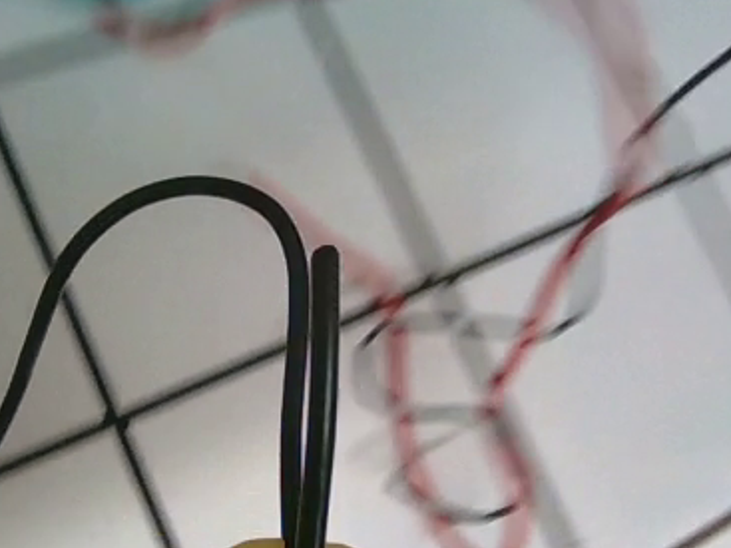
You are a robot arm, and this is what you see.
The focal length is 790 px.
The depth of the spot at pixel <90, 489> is 0.188m.
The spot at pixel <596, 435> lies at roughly 0.238m from the camera.
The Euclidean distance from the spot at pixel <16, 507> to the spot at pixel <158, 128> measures 0.107m.
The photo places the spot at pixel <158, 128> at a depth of 0.217m.
